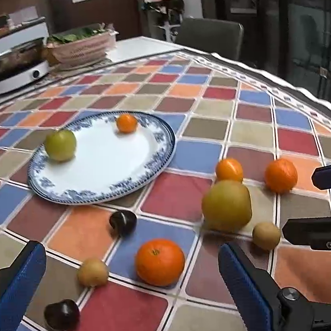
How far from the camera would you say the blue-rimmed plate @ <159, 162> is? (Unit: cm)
Around 29.8 cm

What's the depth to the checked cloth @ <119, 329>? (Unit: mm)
Around 170 mm

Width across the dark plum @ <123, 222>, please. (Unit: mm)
Around 26 mm

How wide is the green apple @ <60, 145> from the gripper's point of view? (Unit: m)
Around 0.047 m

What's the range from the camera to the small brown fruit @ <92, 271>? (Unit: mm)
Around 193 mm

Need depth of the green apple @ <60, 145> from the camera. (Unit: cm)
Around 33.6 cm

